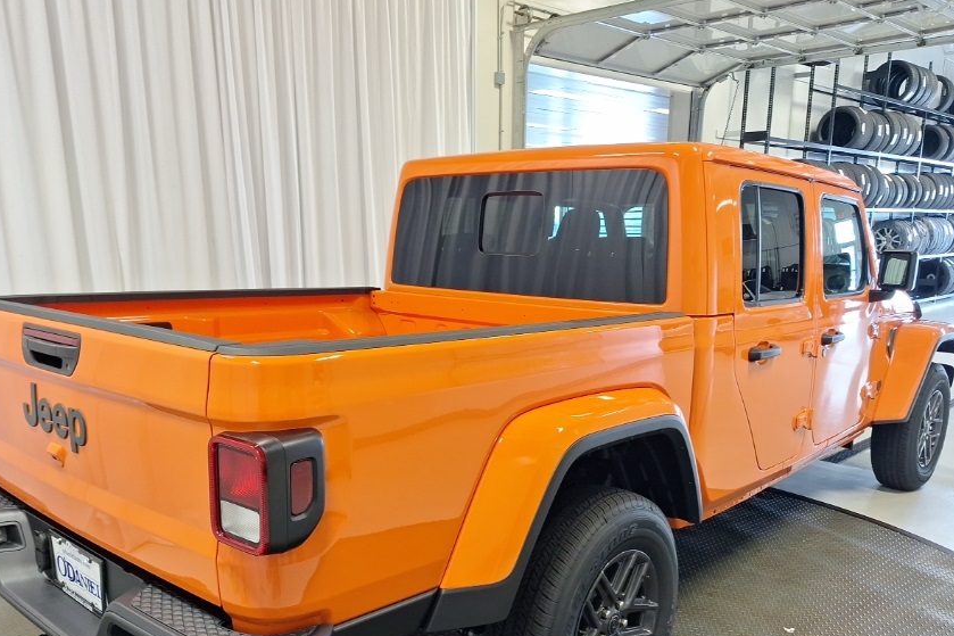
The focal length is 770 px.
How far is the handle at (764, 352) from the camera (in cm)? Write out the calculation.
Edge pixels: (747, 354), (781, 353)
Real size ~ 13.7 cm
Size in the image = sqrt((781 - 747)**2 + (354 - 353)**2) = 34 px
Depth = focal length * real size / size in the image = 770 * 13.7 / 34 = 310.3 cm
